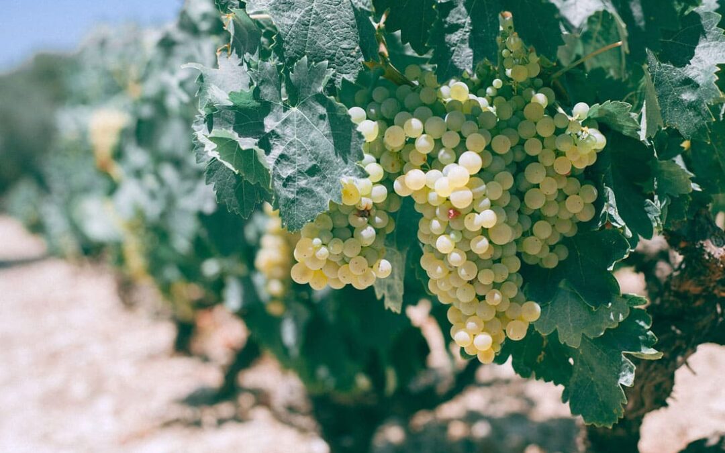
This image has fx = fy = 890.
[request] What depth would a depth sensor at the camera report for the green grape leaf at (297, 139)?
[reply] 56.4 cm.
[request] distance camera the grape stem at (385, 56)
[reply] 61.5 cm.
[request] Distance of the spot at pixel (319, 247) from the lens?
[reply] 56.8 cm.
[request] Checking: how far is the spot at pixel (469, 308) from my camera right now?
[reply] 57.6 cm.
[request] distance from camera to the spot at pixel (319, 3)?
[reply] 56.9 cm.
